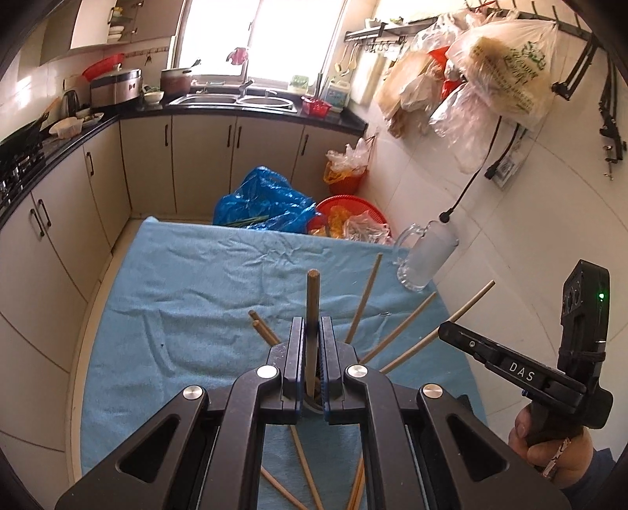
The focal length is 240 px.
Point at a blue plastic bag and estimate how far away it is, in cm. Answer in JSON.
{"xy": [265, 199], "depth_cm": 82.4}
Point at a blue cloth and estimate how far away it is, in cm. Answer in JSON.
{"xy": [175, 326], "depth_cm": 32.5}
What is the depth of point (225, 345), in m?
0.333
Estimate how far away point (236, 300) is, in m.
0.393
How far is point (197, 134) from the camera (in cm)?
107.9
